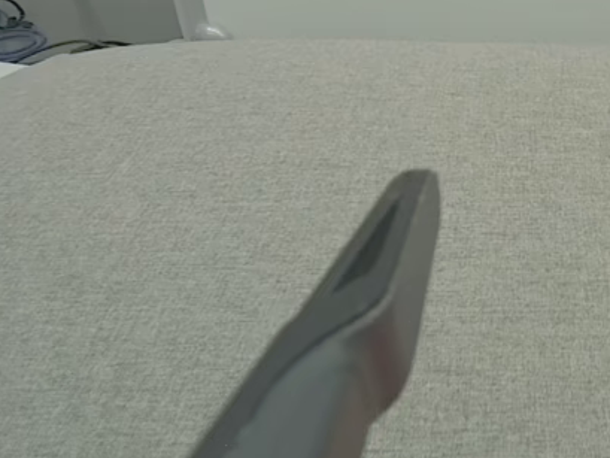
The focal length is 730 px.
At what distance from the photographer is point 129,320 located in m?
0.310

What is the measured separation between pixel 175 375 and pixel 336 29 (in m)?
0.523

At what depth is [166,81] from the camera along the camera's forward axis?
46.4cm

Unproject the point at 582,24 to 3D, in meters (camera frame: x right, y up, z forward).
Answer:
(0.257, 0.197, 0.651)

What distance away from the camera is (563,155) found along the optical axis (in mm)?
333

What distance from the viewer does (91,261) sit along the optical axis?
0.341 meters

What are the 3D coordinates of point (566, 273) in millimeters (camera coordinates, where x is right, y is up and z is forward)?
(100, -19, 278)

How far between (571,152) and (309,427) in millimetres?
293

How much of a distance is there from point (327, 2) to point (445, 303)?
1.670 feet

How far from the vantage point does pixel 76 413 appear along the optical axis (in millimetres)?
284

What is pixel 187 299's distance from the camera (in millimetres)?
312

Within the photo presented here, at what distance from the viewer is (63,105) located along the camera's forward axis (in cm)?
46.5

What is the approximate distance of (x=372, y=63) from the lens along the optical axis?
44.8 cm

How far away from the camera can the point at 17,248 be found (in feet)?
1.179

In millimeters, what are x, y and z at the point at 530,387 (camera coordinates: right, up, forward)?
(75, -55, 246)

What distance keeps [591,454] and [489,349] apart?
0.052 metres

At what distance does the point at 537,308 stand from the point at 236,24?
1.885 feet
